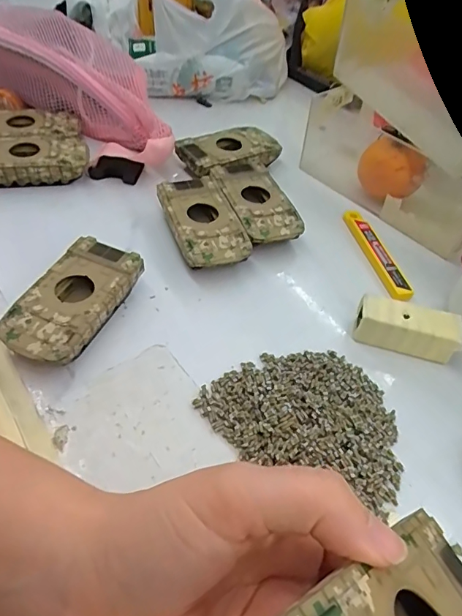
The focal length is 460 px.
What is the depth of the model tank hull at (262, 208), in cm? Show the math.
Edge pixels: (232, 164), (282, 241)
True size ≈ 7.8 cm
Size in the image = √((282 − 232)² + (241 − 164)²) = 92 px
Distance = focal length × true size / size in the image = 460 × 7.8 / 92 = 39.0 cm
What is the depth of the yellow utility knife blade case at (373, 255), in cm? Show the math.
Edge pixels: (347, 210), (407, 301)
True size ≈ 8.8 cm
Size in the image = √((407 − 347)² + (301 − 210)²) = 109 px
Distance = focal length × true size / size in the image = 460 × 8.8 / 109 = 37.1 cm
